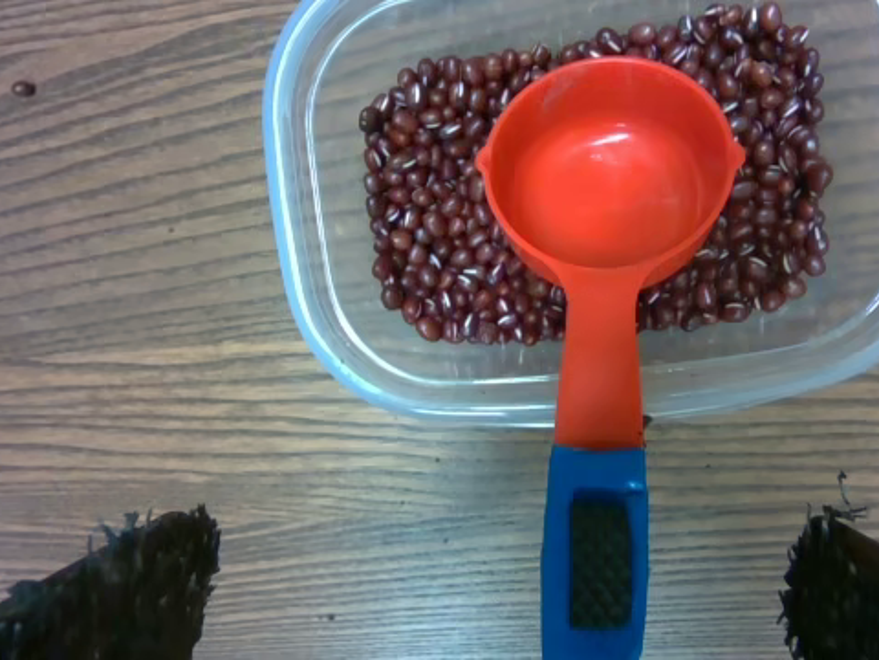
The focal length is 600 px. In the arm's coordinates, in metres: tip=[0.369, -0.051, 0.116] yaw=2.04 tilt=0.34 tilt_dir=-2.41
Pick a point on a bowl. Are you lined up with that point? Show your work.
Bowl: at (724, 367)
Going straight down, the gripper lands at: (543, 389)
Gap right in the image ~ 0.048 m
Gap up in the image ~ 0.021 m
Image right, in the arm's axes = (cos(yaw), sin(yaw)) = (cos(2.04), sin(2.04)) = (-0.452, 0.892)
Image up, in the arm's axes = (-sin(yaw), cos(yaw)) = (-0.892, -0.452)
Move = gap right * image right + gap up * image up = 0.048 * (-0.452, 0.892) + 0.021 * (-0.892, -0.452) = (-0.040, 0.033) m
Target = tip + move = (0.369, -0.051) + (-0.040, 0.033) = (0.329, -0.018) m
Length of the move = sqrt((-0.040)**2 + 0.033**2) = 0.052 m
Lined up (within 0.02 m)? 0.052 >= 0.02, so no
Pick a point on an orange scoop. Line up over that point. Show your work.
Orange scoop: at (610, 158)
Going straight down, the gripper lands at: (543, 389)
Gap right in the image ~ 0.021 m
Gap up in the image ~ 0.076 m
Image right, in the arm's axes = (cos(yaw), sin(yaw)) = (cos(2.04), sin(2.04)) = (-0.452, 0.892)
Image up, in the arm's axes = (-sin(yaw), cos(yaw)) = (-0.892, -0.452)
Move = gap right * image right + gap up * image up = 0.021 * (-0.452, 0.892) + 0.076 * (-0.892, -0.452) = (-0.077, -0.016) m
Target = tip + move = (0.369, -0.051) + (-0.077, -0.016) = (0.292, -0.067) m
Length of the move = sqrt((-0.077)**2 + (-0.016)**2) = 0.079 m
Lined up already (within 0.02 m)? 0.079 >= 0.02, so no
